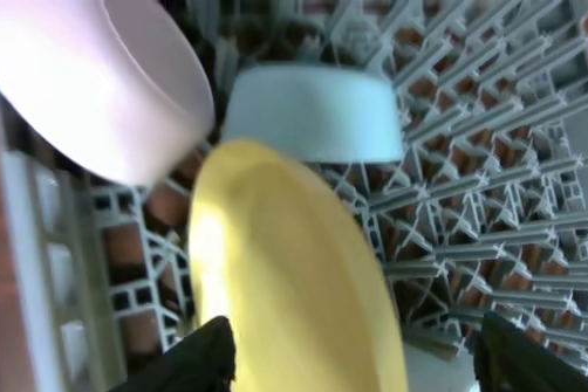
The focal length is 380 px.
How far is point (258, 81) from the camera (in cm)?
20.7
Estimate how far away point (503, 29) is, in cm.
40.4
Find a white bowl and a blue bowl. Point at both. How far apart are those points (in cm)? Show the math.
White bowl: at (89, 87), depth: about 16.2 cm
Blue bowl: at (312, 116), depth: about 19.9 cm
Offset across the image: about 9.2 cm
Depth offset = 19.9 - 16.2 = 3.7 cm
Total distance = sqrt(offset across the image^2 + depth offset^2) = sqrt(9.2^2 + 3.7^2) = 9.9 cm
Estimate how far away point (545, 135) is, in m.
0.41
